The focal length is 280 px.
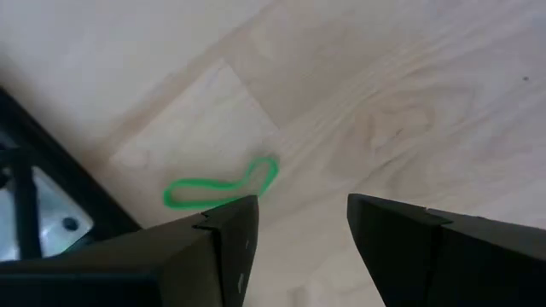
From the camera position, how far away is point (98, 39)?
141mm

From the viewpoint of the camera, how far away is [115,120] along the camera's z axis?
0.157 metres

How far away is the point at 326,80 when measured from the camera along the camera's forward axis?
0.435 ft

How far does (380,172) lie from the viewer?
14.6 centimetres

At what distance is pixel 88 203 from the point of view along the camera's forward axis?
164 mm

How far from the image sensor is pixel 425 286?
0.213 ft

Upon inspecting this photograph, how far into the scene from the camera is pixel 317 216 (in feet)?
0.533

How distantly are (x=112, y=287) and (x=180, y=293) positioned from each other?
12 millimetres

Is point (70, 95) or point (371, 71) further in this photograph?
point (70, 95)

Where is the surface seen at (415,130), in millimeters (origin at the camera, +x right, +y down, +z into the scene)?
(69, -13, 135)

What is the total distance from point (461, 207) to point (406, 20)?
101 mm

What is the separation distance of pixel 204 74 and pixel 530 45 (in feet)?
0.477

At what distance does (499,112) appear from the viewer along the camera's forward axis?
4.99 inches

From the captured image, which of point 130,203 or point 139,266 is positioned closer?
point 139,266

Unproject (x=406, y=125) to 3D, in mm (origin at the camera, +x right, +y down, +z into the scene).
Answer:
(64, -15, 135)

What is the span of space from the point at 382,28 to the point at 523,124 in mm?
80

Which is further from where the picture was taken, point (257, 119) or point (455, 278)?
point (257, 119)
